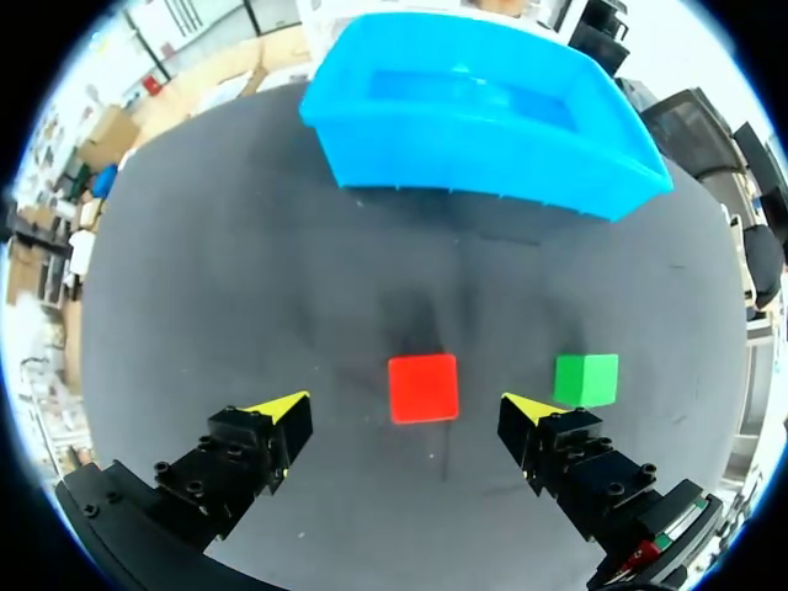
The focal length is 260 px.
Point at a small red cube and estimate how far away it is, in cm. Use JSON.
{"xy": [422, 381], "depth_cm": 10.9}
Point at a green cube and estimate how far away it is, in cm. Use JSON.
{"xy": [586, 378], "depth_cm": 11.1}
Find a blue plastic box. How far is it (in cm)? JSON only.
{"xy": [461, 122], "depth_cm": 9.3}
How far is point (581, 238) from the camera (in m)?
0.155
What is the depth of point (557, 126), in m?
0.172
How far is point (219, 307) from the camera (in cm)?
13.8
